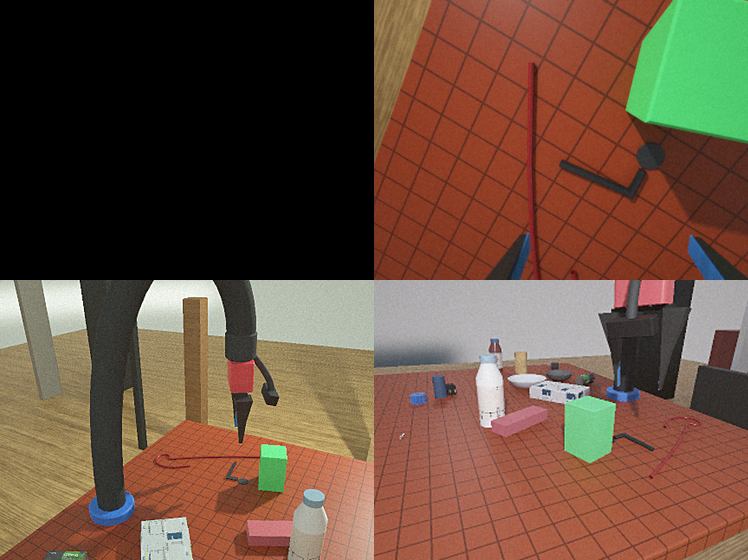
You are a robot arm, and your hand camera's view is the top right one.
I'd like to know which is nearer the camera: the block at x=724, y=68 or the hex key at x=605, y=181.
block
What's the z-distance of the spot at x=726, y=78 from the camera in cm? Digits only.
8.3
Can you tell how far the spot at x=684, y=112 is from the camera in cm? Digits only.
8.8
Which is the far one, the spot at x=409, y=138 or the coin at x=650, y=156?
spot at x=409, y=138
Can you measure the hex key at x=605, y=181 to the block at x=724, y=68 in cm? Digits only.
12.2
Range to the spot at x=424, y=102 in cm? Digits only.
20.6
